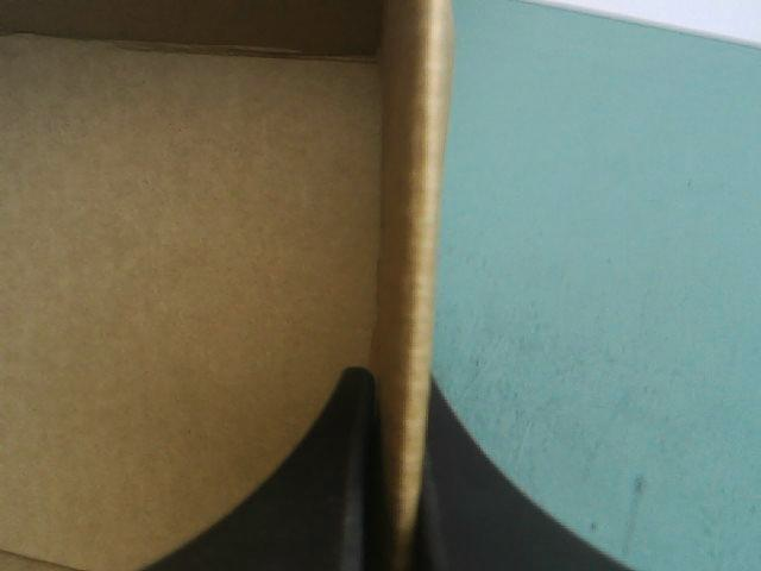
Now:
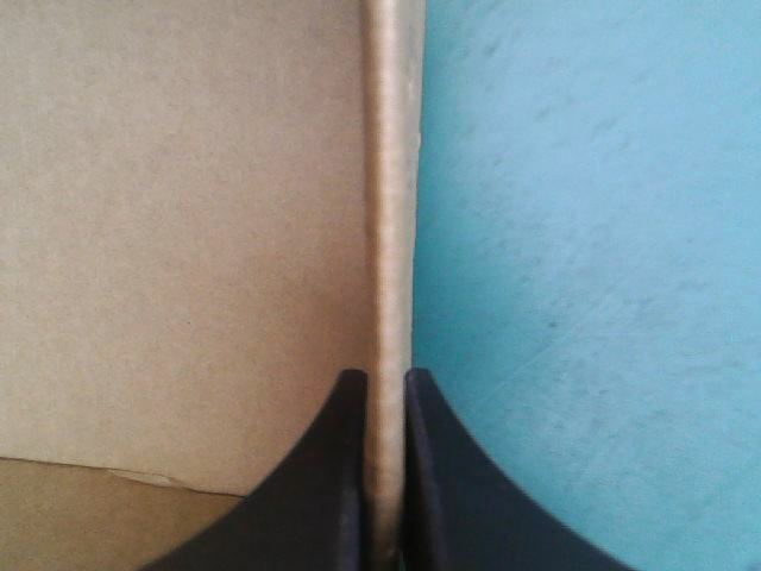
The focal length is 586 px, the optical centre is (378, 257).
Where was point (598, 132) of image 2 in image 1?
[490, 262]
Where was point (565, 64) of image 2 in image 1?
[465, 232]
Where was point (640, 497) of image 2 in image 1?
[569, 464]
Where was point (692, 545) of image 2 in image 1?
[608, 489]
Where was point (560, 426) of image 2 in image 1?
[513, 429]
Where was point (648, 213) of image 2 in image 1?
[527, 299]
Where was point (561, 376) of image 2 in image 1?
[506, 399]
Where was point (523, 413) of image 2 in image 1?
[490, 426]
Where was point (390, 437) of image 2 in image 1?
moved
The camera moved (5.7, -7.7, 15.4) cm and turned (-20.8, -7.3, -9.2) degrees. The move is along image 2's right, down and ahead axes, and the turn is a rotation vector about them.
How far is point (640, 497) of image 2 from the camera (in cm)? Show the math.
Same point in image 1: (569, 464)
Lens distortion: small
Corrected for the turn = (569, 464) rotated by (20.8, 7.3, 9.2) degrees = (621, 281)
Parallax in y = 281 - 497 = -216 px
Pixels from centre = 281 - 257 = 24 px
Depth = (focal length * move down - pixels from centre * move ahead) / parallax = (586 * (-7.7) - 24 * 15.4) / (-216) = (-4512.2 - 369.6) / (-216) = -4881.8 / (-216) = 22.6 cm
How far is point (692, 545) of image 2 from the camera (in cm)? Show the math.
Same point in image 1: (608, 489)
Lens distortion: small
Corrected for the turn = (608, 489) rotated by (20.8, 7.3, 9.2) degrees = (653, 310)
Parallax in y = 310 - 545 = -235 px
Pixels from centre = 310 - 257 = 53 px
Depth = (focal length * move down - pixels from centre * move ahead) / parallax = (586 * (-7.7) - 53 * 15.4) / (-235) = (-4512.2 - 816.2) / (-235) = -5328.4 / (-235) = 22.7 cm
